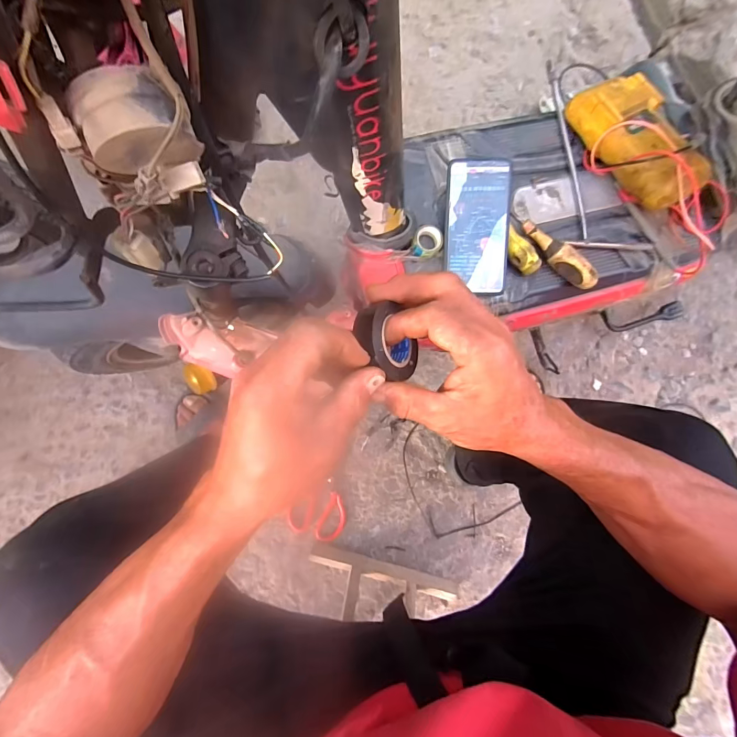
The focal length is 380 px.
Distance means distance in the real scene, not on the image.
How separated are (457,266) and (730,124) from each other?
1.392 ft

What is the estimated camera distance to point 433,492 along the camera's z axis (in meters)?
0.822

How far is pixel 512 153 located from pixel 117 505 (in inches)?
24.59

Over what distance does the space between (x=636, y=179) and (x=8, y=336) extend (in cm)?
74.9

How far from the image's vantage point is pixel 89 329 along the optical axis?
421 mm

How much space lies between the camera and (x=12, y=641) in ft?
0.926

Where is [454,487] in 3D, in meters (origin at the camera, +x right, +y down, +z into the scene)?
(0.187, 0.259, 0.833)

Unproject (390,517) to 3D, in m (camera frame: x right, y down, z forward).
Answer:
(0.046, 0.316, 0.814)

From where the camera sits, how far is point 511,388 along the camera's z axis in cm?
24.5

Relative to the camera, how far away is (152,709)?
0.262m

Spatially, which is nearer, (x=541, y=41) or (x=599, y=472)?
(x=599, y=472)

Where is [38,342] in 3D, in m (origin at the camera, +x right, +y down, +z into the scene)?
(-0.358, -0.029, 0.417)

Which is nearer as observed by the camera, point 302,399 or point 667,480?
point 302,399

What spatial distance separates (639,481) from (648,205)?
396mm

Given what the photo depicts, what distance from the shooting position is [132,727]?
25.1 cm

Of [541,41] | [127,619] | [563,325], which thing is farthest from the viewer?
[541,41]

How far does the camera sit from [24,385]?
791mm

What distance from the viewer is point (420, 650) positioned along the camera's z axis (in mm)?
403

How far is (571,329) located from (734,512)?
2.197ft

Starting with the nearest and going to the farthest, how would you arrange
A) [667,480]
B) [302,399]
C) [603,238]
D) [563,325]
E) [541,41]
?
[302,399] < [667,480] < [603,238] < [563,325] < [541,41]

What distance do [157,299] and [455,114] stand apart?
85.0cm

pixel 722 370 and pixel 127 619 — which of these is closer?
pixel 127 619

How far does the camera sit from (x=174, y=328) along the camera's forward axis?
1.289 feet
